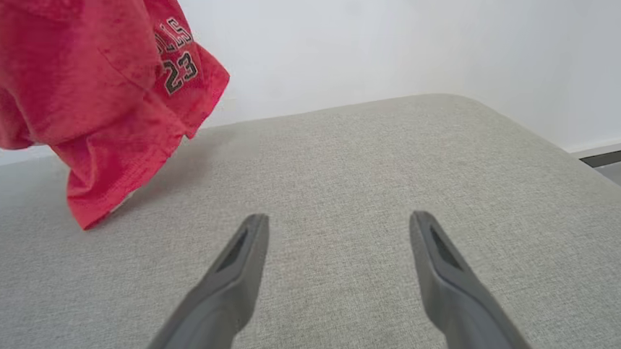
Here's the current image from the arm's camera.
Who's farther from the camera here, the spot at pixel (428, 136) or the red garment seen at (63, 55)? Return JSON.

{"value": "spot at pixel (428, 136)"}

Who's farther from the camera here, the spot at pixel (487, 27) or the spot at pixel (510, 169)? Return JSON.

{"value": "spot at pixel (487, 27)"}

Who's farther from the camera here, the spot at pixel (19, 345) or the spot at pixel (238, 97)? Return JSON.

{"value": "spot at pixel (238, 97)"}

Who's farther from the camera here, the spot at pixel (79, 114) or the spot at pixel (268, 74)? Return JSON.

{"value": "spot at pixel (268, 74)"}

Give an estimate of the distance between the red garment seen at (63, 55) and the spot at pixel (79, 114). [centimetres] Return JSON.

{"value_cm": 3.9}

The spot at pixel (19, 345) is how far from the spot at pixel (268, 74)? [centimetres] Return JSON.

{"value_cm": 55.0}

